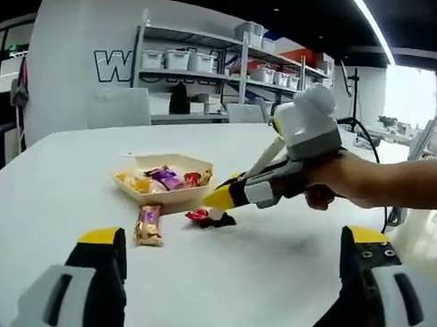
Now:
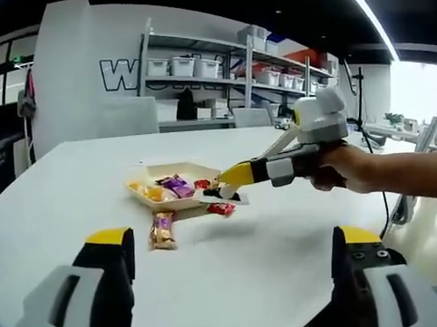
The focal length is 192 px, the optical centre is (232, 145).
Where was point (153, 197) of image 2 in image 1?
[140, 188]
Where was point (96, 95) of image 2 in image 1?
[89, 86]
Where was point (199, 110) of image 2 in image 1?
[191, 104]
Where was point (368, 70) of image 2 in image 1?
[364, 72]
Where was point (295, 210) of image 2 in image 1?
[290, 207]
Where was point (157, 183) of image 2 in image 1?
[145, 174]
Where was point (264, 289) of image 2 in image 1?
[259, 292]
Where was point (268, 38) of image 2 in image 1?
[265, 35]
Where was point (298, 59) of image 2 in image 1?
[294, 58]
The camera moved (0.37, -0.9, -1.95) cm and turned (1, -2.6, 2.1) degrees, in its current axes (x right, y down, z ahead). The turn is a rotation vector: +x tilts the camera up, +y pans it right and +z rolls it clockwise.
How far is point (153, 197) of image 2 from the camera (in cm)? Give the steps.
In image 1: (140, 188)
Lens distortion: too large to triangulate
Depth ≈ 32.6 cm
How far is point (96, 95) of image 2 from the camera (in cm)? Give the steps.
In image 1: (89, 86)
Lens distortion: too large to triangulate
Depth ≈ 209.0 cm
